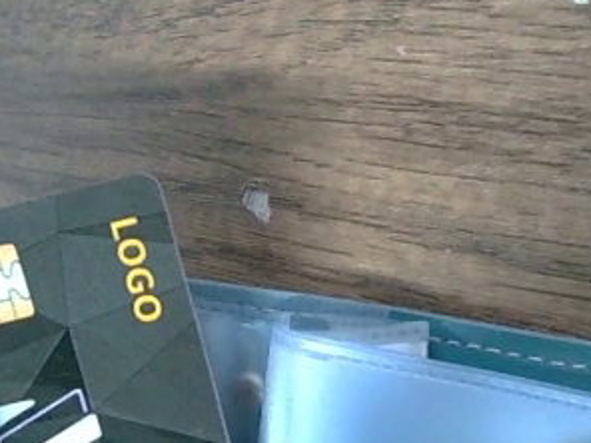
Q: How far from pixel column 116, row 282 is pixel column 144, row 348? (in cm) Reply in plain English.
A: Pixel column 144, row 348 and pixel column 116, row 282 are 1.0 cm apart.
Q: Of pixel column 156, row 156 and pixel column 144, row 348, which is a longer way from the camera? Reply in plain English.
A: Checking pixel column 156, row 156 against pixel column 144, row 348, the farther from the camera turns out to be pixel column 156, row 156.
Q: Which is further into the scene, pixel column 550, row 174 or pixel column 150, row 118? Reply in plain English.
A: Of the pair pixel column 550, row 174 and pixel column 150, row 118, the one farther out is pixel column 150, row 118.
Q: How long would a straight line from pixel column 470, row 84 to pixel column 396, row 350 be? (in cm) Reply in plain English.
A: The actual distance between pixel column 470, row 84 and pixel column 396, row 350 is close to 4.0 cm.
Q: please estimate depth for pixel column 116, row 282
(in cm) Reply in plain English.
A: Measured from the camera, pixel column 116, row 282 is 11.3 cm away.
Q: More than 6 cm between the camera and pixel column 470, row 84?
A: Yes.
